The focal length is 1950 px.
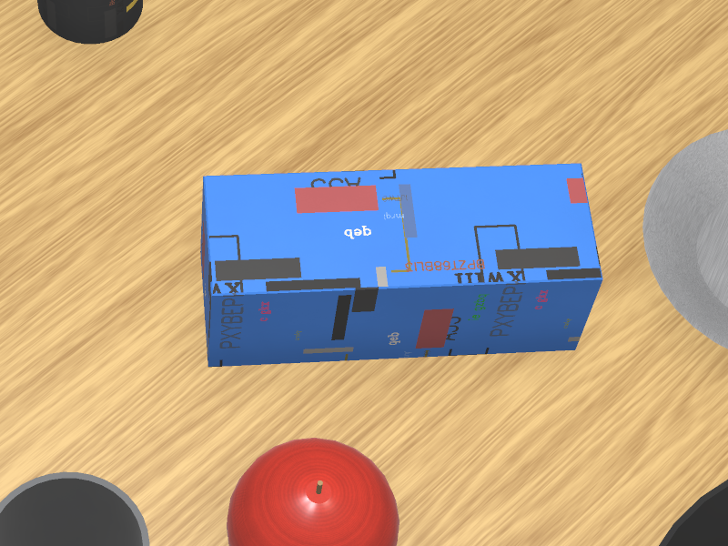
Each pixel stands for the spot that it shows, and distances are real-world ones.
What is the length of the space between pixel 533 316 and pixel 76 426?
0.243 meters

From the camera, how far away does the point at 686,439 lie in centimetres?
102.8

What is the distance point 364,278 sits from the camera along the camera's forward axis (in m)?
0.970

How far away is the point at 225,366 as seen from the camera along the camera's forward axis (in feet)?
3.360

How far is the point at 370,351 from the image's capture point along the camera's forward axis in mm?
1026

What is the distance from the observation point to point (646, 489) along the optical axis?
39.81 inches

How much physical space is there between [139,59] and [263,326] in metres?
0.213

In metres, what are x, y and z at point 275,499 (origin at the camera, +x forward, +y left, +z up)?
(0.910, 0.042, -0.106)

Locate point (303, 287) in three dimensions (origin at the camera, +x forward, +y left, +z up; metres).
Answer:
(0.964, 0.030, -0.007)

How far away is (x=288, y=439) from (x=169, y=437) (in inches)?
2.40

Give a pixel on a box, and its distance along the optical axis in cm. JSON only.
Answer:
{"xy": [396, 263], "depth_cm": 97.6}

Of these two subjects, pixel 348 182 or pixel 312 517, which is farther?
pixel 348 182

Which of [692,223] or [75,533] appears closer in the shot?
[75,533]

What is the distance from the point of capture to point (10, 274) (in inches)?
40.99

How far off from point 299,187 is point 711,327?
9.28 inches

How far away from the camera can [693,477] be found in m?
1.017

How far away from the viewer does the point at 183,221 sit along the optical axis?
1.068m

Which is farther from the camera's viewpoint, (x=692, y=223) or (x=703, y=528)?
(x=692, y=223)
